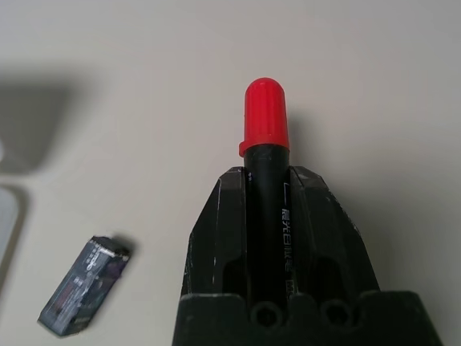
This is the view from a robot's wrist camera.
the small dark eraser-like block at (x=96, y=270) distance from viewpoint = 14 centimeters
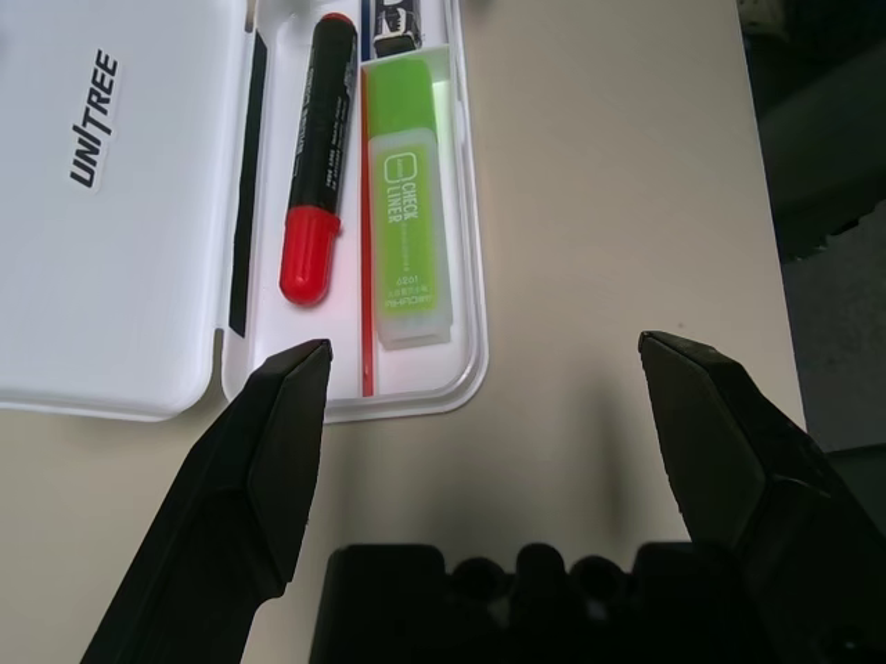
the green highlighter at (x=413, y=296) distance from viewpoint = 18 centimeters
